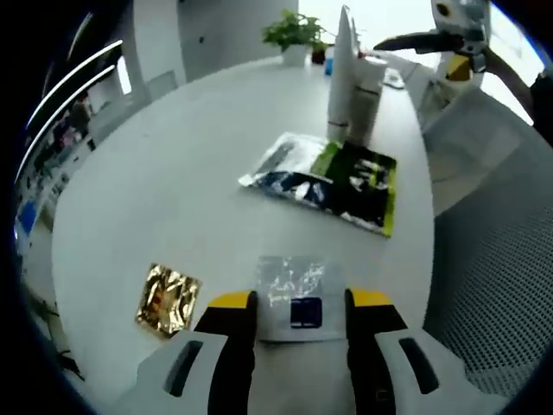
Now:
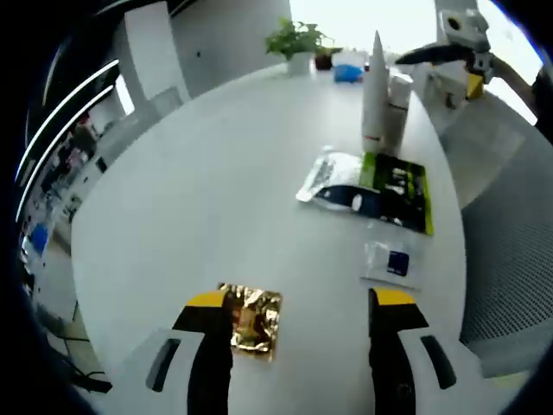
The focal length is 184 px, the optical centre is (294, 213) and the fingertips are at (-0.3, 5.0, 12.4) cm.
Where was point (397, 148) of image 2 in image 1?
[366, 137]
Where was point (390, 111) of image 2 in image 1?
[358, 95]
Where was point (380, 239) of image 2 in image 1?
[321, 235]
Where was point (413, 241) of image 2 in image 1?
[363, 241]
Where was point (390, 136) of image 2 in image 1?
[359, 123]
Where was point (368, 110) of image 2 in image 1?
[333, 91]
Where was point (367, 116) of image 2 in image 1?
[332, 98]
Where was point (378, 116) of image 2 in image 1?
[343, 99]
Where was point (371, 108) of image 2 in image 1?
[336, 89]
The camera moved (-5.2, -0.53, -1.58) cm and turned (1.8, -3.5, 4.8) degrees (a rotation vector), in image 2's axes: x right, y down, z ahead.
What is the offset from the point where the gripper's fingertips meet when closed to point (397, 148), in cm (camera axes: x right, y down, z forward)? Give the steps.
Same point in image 1: (366, 137)
Lens distortion: too large to triangulate
Depth by eye ≈ 22.7 cm
Right of the camera ≈ 15.1 cm
Down from the camera ≈ -9.5 cm
From the fingertips = (right, down, depth) − fingertips = (15.1, -9.5, 22.7) − (-0.3, 5.0, 12.4) = (15.4, -14.5, 10.3) cm
Is that point where the fingertips would close? no
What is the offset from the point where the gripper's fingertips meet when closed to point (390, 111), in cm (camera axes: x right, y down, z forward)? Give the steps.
Same point in image 1: (358, 95)
Lens distortion: too large to triangulate
Depth by eye ≈ 18.6 cm
Right of the camera ≈ 12.4 cm
Down from the camera ≈ -13.0 cm
From the fingertips = (right, down, depth) − fingertips = (12.4, -13.0, 18.6) − (-0.3, 5.0, 12.4) = (12.7, -18.0, 6.2) cm
Is that point where the fingertips would close? no
